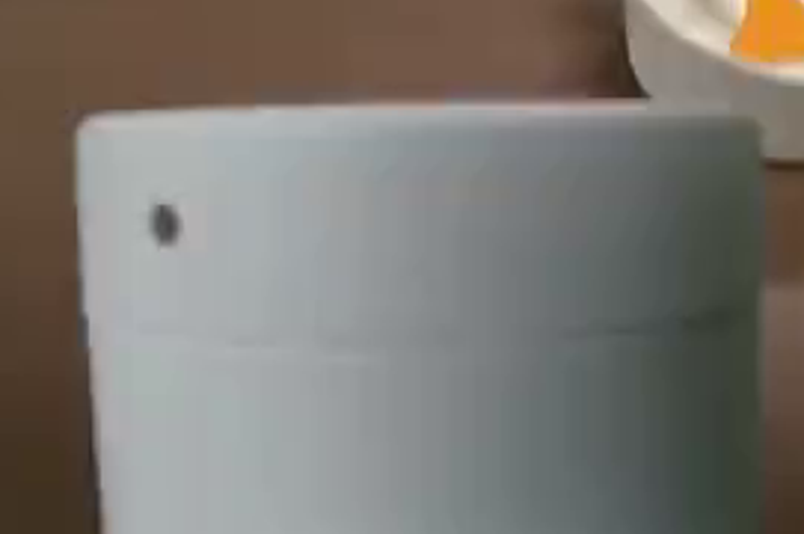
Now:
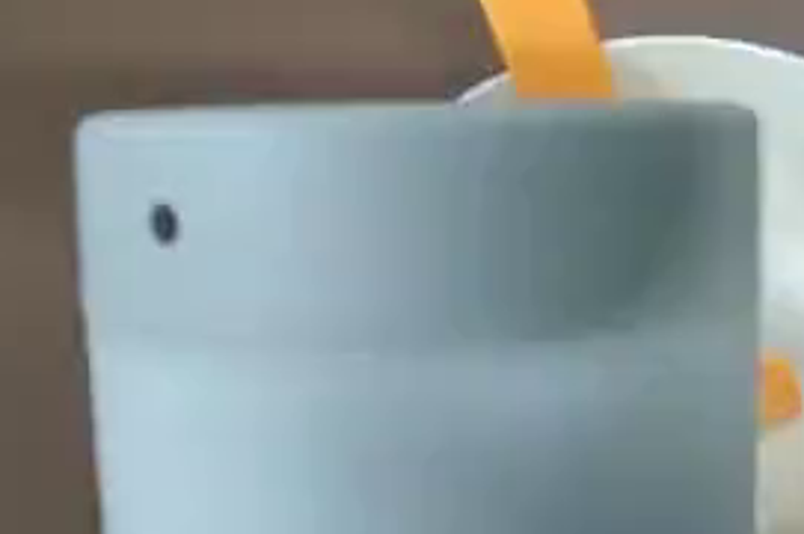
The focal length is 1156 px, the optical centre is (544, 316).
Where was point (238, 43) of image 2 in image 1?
out of view
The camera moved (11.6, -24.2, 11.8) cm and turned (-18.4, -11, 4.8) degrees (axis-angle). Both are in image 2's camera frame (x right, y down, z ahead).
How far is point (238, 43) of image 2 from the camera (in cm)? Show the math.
Same point in image 1: out of view, so can't triangulate
Estimated depth ~ 26.8 cm
